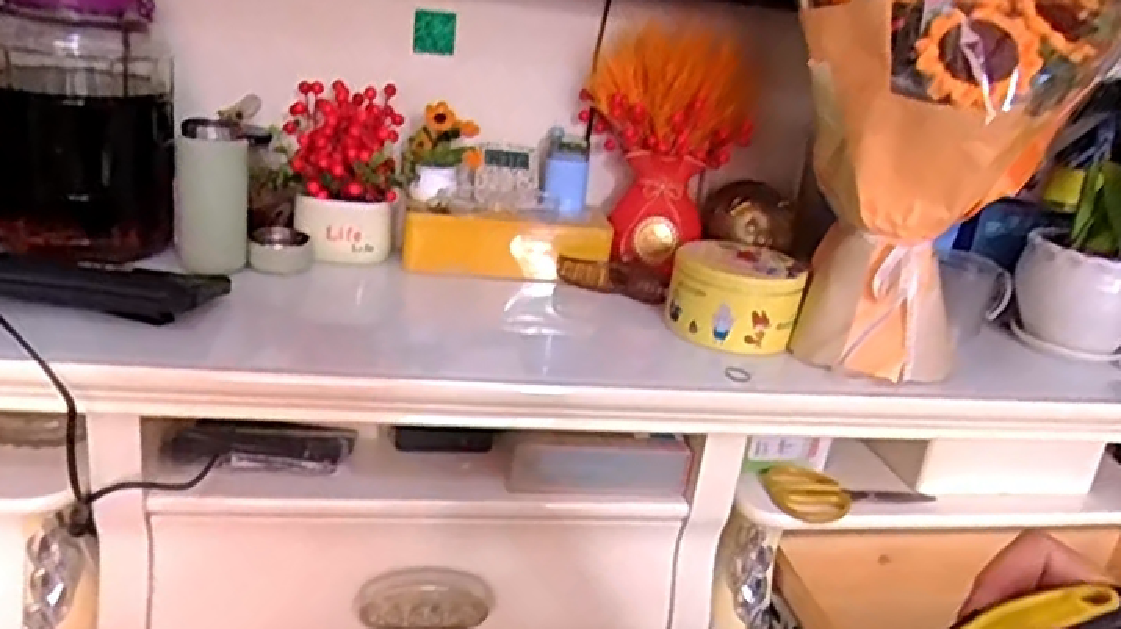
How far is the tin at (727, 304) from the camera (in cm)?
89.8
